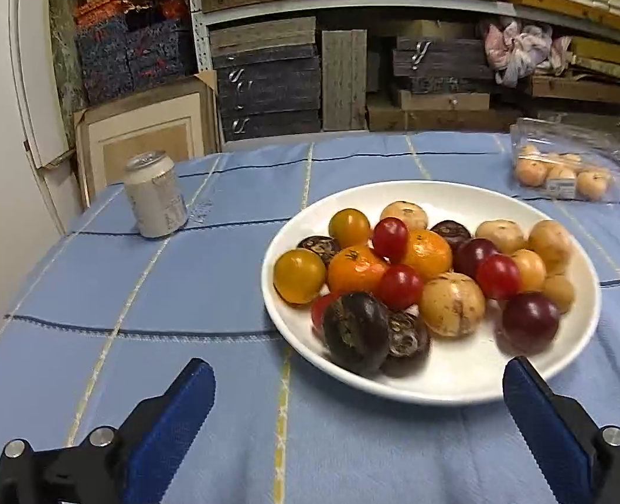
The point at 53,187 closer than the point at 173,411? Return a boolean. false
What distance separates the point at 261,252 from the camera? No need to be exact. 0.35 m
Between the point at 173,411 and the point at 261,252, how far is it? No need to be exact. 0.27 m
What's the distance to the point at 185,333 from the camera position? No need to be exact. 0.27 m
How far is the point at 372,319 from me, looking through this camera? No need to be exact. 0.18 m
